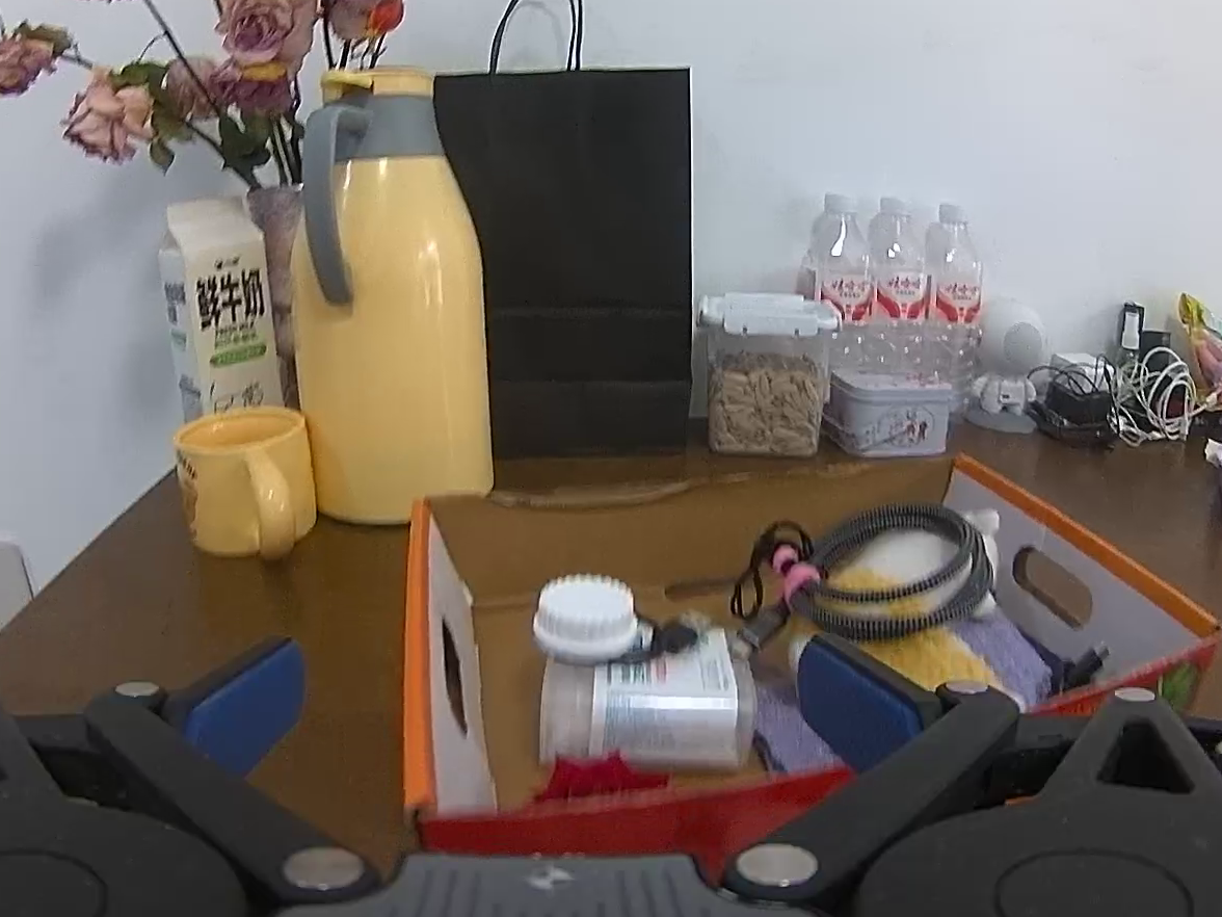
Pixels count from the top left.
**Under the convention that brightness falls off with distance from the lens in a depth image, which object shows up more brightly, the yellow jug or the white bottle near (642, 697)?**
the white bottle

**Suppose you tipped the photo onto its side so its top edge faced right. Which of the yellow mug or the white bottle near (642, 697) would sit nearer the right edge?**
the yellow mug

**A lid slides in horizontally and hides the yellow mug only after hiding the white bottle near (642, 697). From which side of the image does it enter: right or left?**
right

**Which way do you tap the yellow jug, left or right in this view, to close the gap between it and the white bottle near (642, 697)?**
right

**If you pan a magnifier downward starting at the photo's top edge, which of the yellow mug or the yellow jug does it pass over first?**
the yellow jug

